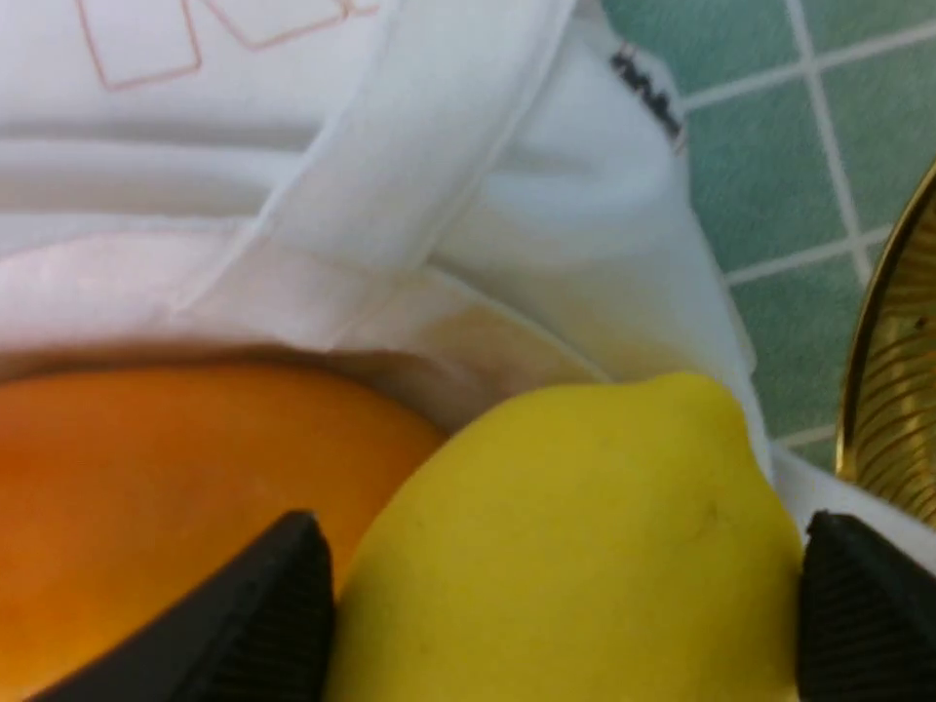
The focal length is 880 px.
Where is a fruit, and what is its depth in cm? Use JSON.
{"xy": [577, 571], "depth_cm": 10.2}
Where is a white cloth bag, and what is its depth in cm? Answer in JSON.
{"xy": [352, 181], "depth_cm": 11.6}
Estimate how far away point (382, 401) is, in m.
0.146
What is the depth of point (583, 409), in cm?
11.8
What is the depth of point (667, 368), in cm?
13.8
